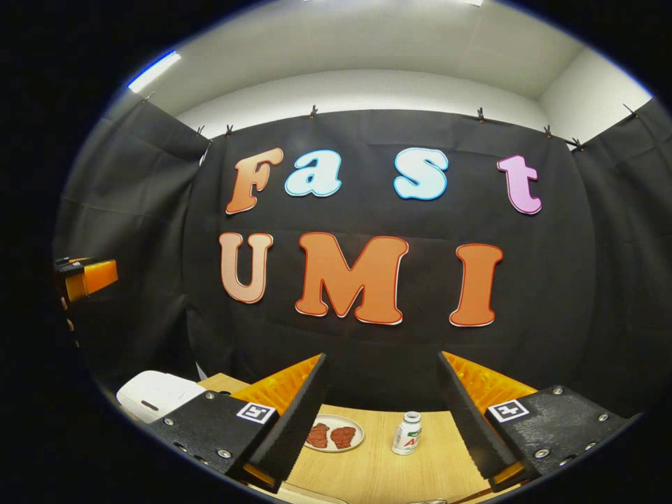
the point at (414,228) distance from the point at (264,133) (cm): 85
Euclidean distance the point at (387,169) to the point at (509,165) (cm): 49
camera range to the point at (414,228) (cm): 67
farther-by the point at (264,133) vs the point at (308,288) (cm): 15
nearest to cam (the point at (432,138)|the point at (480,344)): point at (480,344)
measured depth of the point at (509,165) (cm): 61
